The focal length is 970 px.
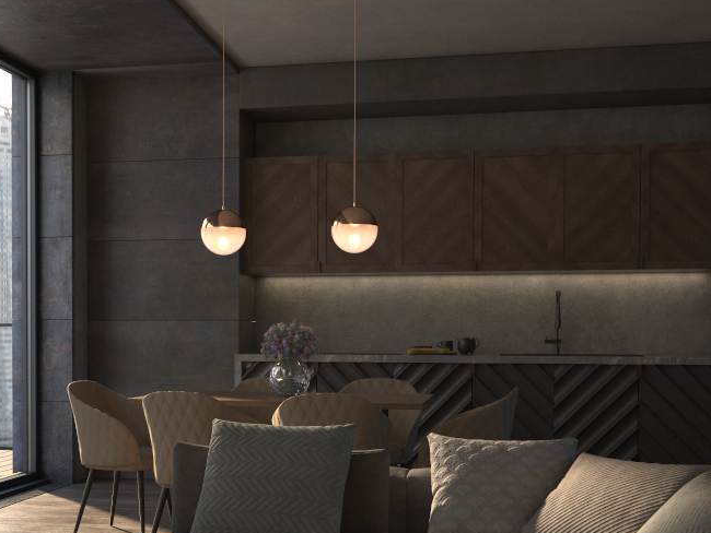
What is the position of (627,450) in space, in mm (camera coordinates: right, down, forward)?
(1831, 1246, 6537)

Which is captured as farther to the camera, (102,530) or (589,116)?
(589,116)

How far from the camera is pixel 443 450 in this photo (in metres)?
3.31

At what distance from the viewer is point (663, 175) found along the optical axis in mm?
6852

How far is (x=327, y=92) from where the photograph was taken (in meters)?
7.10

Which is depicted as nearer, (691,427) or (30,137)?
(691,427)

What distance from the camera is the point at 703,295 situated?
7.08 m

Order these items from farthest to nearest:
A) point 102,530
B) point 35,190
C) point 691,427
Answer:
point 35,190, point 691,427, point 102,530

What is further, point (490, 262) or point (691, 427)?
point (490, 262)

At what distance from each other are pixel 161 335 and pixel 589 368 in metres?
3.09

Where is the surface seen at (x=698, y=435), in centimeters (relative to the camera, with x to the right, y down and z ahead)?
(226, 112, 644)

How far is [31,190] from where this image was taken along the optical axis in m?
6.97

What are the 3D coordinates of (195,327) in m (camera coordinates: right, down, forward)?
(-1.19, 0.45, 7.12)

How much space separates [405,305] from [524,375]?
1.16 metres

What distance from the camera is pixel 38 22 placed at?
5.99 m

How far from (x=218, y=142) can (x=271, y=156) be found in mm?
567

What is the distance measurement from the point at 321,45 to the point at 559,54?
164cm

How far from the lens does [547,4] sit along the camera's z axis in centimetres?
598

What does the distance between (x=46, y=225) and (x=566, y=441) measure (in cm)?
481

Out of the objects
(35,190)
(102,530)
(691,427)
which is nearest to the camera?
(102,530)

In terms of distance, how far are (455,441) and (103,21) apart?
3.88 meters

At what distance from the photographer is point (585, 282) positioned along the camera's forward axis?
7.21 metres

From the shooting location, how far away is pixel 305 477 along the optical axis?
3140 mm
